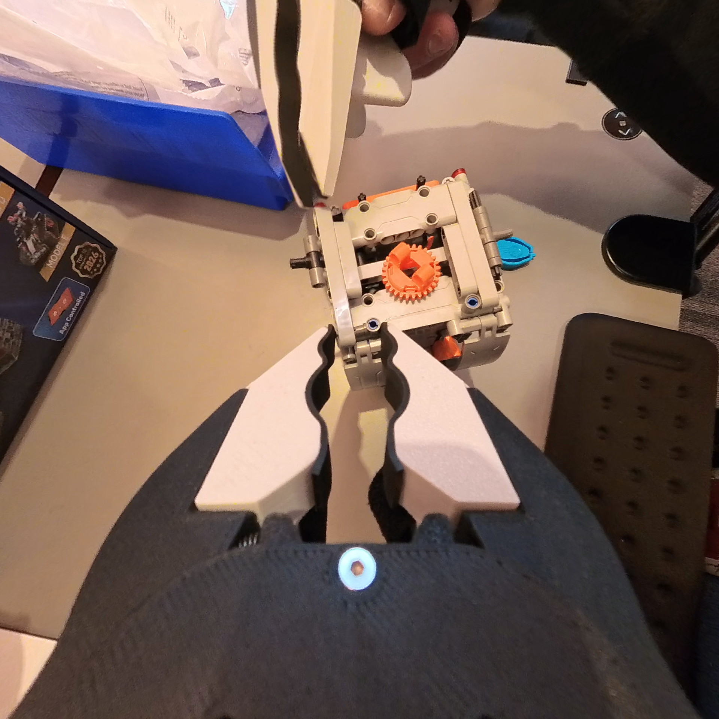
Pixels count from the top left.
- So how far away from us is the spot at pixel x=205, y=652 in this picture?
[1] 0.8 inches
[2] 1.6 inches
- 2
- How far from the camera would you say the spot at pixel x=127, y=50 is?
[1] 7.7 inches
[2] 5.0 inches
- 1
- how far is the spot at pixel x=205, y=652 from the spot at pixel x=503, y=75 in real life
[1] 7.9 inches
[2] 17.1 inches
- 2
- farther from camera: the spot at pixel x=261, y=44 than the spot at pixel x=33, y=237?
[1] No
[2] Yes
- 1
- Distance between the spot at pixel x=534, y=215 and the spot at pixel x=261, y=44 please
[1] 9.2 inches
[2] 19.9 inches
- 1
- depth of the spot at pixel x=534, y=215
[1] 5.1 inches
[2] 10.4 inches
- 2
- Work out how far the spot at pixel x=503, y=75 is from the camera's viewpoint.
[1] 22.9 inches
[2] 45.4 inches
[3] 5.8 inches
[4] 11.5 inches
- 4
